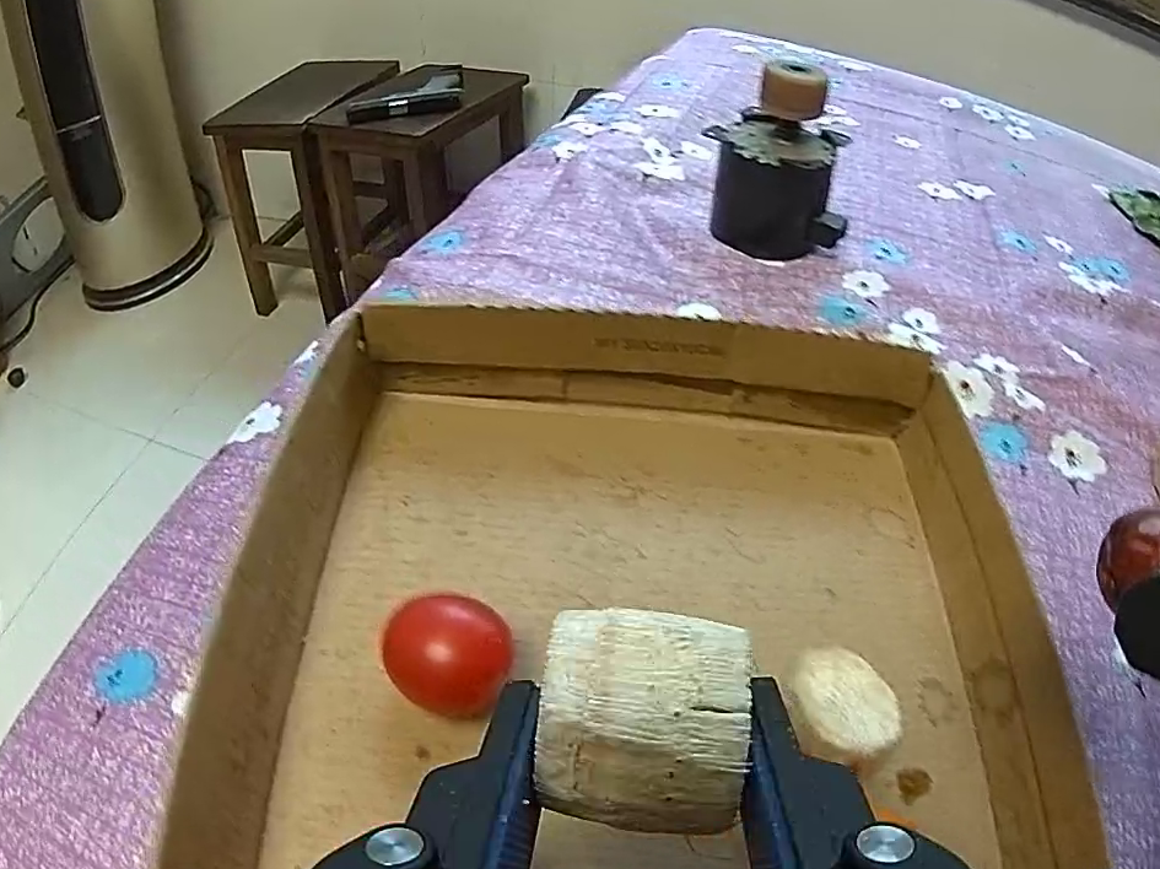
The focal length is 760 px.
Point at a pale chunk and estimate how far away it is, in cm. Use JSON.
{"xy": [647, 737], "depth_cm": 9.8}
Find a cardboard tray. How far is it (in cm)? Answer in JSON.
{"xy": [645, 341], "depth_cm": 24.7}
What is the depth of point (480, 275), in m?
0.308
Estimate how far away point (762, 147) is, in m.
0.325
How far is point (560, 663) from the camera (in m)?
0.105
